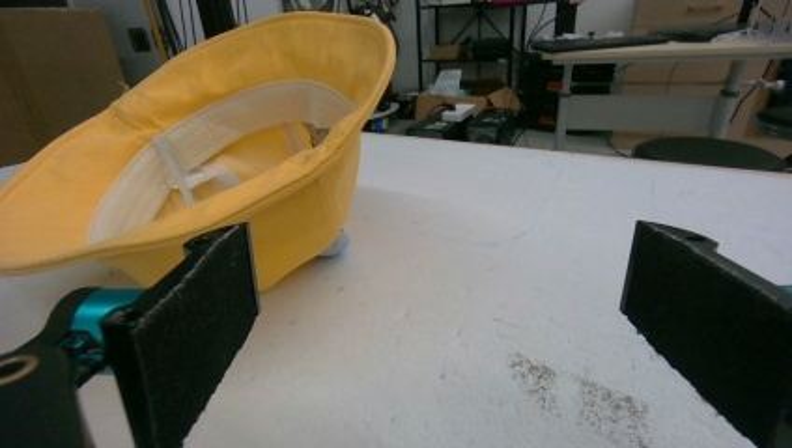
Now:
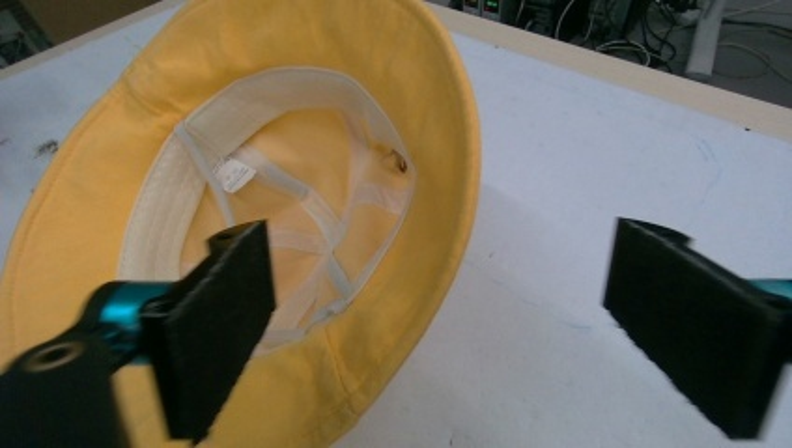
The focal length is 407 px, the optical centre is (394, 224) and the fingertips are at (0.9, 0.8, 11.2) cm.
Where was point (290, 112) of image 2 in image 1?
[247, 136]
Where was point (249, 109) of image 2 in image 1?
[216, 130]
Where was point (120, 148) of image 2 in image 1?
[102, 149]
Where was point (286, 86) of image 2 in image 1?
[249, 105]
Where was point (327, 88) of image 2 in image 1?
[281, 101]
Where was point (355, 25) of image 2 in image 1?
[306, 42]
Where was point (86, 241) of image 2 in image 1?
[61, 210]
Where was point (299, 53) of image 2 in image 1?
[263, 75]
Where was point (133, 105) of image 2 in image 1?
[118, 123]
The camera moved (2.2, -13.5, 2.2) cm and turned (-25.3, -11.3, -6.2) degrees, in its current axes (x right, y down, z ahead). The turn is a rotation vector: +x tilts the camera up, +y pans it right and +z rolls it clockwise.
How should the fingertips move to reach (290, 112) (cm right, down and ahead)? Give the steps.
Match in image 1: (247, 136)
Lens distortion: small
Without the rotation = (247, 136) rotated by (25.3, 11.3, 6.2) degrees = (334, -92)
Disparity in y = -92 - 112 = -204 px
Pixels from centre = -92 - 224 = -316 px
Depth = (focal length * move down - pixels from centre * move ahead) / disparity = (407 * (-13.5) - (-316) * 2.2) / (-204) = (-5494.5 - (-695.2)) / (-204) = -4799.3 / (-204) = 23.5 cm
Right of the camera = (x - centre x) * depth / focal length = (290 - 394) * 23.5 / 407 = -6.0 cm
Down from the camera = (y - centre y) * depth / focal length = (112 - 224) * 23.5 / 407 = -6.5 cm
Offset = (right, down, depth) - fingertips = (-6.0, -6.5, 23.5) - (0.9, 0.8, 11.2) = (-6.9, -7.3, 12.3) cm
If I closed now, would that point be between the fingertips? no
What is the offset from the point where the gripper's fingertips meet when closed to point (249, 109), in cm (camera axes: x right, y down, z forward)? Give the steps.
Match in image 1: (216, 130)
Lens distortion: small
Without the rotation = (216, 130) rotated by (25.3, 11.3, 6.2) degrees = (299, -101)
Disparity in y = -101 - 109 = -210 px
Pixels from centre = -101 - 224 = -325 px
Depth = (focal length * move down - pixels from centre * move ahead) / disparity = (407 * (-13.5) - (-325) * 2.2) / (-210) = (-5494.5 - (-715)) / (-210) = -4779.5 / (-210) = 22.8 cm
Right of the camera = (x - centre x) * depth / focal length = (249 - 394) * 22.8 / 407 = -8.1 cm
Down from the camera = (y - centre y) * depth / focal length = (109 - 224) * 22.8 / 407 = -6.4 cm
Offset = (right, down, depth) - fingertips = (-8.1, -6.4, 22.8) - (0.9, 0.8, 11.2) = (-9.0, -7.2, 11.6) cm
If I closed now, would that point be between the fingertips? no
